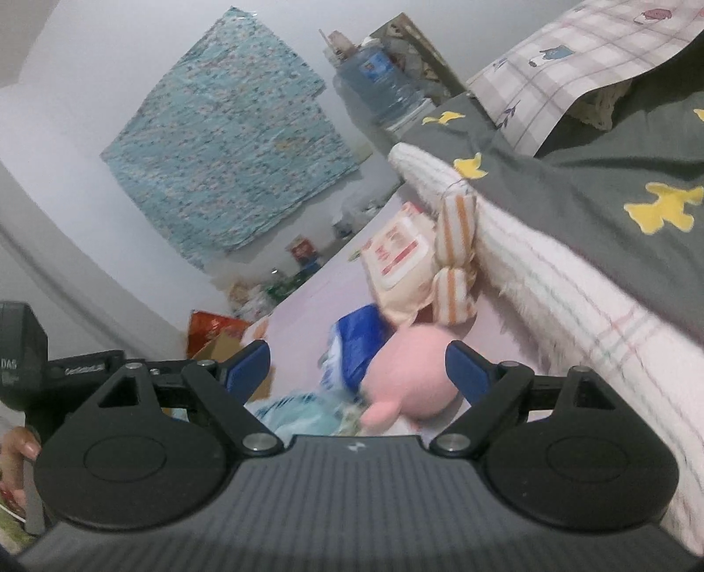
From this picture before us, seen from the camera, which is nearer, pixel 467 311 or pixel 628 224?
pixel 628 224

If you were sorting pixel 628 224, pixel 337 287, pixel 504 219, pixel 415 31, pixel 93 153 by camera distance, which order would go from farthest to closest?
1. pixel 93 153
2. pixel 415 31
3. pixel 337 287
4. pixel 504 219
5. pixel 628 224

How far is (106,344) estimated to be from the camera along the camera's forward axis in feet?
4.878

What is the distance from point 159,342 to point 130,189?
97.5 cm

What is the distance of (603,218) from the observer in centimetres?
18.6

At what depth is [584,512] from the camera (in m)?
0.035

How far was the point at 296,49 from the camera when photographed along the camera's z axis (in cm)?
137.6

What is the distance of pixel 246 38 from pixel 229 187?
2.799 ft

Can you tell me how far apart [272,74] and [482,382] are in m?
1.794

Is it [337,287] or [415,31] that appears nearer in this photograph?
[337,287]

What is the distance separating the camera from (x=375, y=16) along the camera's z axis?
4.193 feet

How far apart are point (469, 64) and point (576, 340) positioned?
175.5 cm

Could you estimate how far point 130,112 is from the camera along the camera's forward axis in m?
1.470

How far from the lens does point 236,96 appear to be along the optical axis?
1485 millimetres

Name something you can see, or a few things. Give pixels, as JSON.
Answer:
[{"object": "bag", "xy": [357, 348]}, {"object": "pink plush", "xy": [414, 365]}]

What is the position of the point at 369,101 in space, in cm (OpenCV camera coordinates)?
(5.8, -82.5, 139.8)

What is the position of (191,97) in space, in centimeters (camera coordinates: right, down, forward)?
(-90.4, -99.3, 145.8)

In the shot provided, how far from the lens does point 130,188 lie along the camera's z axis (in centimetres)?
168.6
